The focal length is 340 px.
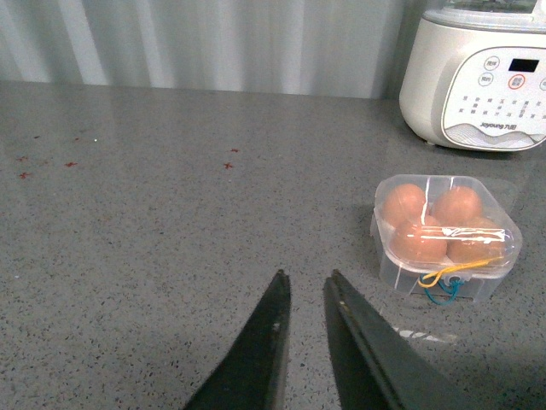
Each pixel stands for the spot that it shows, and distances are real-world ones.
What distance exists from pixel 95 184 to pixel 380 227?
333 mm

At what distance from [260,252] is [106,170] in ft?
0.83

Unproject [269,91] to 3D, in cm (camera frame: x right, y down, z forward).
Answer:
(-0.8, -26.0, 74.9)

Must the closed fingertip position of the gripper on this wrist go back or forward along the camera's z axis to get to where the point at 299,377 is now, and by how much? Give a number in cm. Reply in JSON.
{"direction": "forward", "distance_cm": 12.0}

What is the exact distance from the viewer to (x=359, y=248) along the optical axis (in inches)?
12.92

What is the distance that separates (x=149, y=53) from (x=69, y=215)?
1.634 ft

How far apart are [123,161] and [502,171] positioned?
527 millimetres

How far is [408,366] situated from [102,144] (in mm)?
535

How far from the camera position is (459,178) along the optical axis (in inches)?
12.27

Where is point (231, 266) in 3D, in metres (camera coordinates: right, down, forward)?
(-0.037, 0.050, 0.304)

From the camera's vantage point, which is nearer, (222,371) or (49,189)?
(222,371)

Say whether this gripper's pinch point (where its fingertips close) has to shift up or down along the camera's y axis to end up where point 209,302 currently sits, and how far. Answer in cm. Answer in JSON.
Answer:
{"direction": "down", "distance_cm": 5.2}

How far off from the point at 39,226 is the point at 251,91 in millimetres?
531

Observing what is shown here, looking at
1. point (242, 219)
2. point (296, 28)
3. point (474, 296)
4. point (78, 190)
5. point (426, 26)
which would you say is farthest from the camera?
point (296, 28)

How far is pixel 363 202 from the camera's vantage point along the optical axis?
1.296 feet

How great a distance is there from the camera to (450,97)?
1.484 feet

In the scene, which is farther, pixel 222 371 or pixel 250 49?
pixel 250 49

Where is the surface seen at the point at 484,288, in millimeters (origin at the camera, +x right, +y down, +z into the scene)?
(169, 62, 269)

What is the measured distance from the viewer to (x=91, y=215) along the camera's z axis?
35.9 centimetres

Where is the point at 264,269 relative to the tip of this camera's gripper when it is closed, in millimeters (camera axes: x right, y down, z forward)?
(-16, 31, 200)

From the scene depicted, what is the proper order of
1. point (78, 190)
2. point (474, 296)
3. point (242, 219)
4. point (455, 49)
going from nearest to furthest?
point (474, 296), point (242, 219), point (78, 190), point (455, 49)

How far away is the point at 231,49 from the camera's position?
0.71m

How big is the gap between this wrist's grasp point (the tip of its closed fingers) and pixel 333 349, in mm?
22

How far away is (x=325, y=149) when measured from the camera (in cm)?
51.3

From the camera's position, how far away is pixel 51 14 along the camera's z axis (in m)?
0.69

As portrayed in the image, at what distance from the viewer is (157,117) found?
60.5 centimetres

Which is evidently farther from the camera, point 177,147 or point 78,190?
point 177,147
